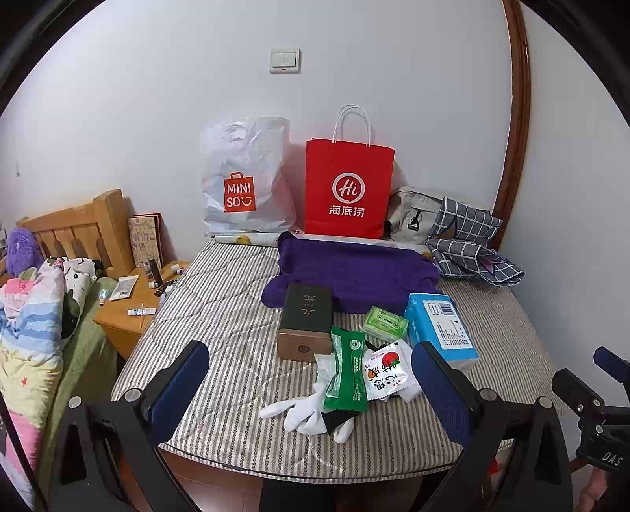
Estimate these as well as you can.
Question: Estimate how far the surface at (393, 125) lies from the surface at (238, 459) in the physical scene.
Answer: Around 83 centimeters.

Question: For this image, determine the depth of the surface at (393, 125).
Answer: Around 59 centimeters.

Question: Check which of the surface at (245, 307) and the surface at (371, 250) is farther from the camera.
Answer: The surface at (371, 250).

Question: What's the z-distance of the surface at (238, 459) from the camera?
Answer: Around 23 centimeters.

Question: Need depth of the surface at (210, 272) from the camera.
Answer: Around 54 centimeters.

